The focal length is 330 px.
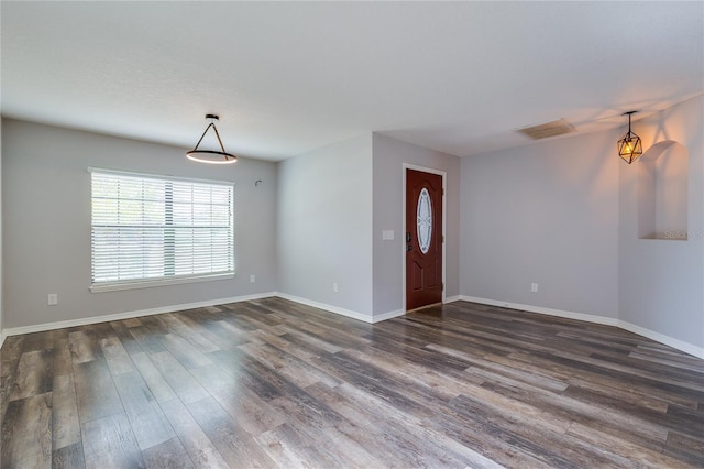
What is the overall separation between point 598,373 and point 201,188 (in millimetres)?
5590

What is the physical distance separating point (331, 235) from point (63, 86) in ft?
11.1

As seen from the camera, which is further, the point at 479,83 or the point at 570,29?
the point at 479,83

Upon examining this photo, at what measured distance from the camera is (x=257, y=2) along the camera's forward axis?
75.1 inches

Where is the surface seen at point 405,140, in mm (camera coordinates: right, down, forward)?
(773, -1363, 4816)

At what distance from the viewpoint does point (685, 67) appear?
2.64 metres

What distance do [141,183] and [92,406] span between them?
3433 mm

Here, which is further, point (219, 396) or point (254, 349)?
point (254, 349)

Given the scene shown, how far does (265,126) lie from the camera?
13.5ft

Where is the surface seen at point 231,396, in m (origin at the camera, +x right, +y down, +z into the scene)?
(-0.89, 1.20, 2.45)

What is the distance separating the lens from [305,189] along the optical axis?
18.3 ft

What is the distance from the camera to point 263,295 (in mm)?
6117

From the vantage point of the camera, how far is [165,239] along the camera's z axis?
506cm

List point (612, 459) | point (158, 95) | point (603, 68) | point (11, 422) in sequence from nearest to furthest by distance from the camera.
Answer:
point (612, 459), point (11, 422), point (603, 68), point (158, 95)

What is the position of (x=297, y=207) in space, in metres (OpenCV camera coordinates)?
(-0.94, -0.47, 5.74)

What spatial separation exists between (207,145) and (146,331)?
2.76 metres

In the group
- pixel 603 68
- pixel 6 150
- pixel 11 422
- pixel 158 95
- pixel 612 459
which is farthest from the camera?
pixel 6 150

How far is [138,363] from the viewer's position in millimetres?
3066

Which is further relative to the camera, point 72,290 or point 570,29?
point 72,290

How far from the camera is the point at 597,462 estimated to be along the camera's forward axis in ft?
5.72

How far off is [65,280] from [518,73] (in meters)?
5.60

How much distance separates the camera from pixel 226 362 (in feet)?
10.1

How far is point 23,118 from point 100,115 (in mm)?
1009
